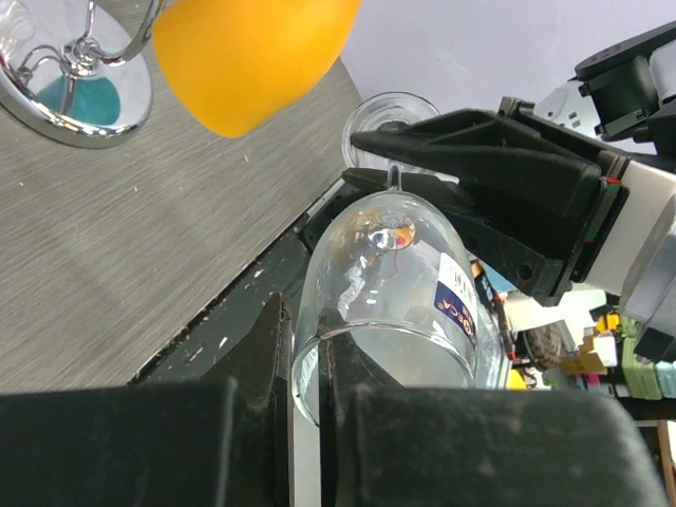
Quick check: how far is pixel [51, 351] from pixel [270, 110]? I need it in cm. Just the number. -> 24.2
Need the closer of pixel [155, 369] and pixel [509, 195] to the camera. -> pixel [509, 195]
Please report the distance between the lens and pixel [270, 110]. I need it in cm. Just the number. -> 26.2
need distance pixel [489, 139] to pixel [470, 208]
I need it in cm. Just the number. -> 4.0
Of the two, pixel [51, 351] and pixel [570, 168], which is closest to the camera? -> pixel [570, 168]
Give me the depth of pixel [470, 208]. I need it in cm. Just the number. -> 23.8
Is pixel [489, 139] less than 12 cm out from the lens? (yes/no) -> No.
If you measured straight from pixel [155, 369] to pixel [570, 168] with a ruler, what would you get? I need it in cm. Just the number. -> 34.7
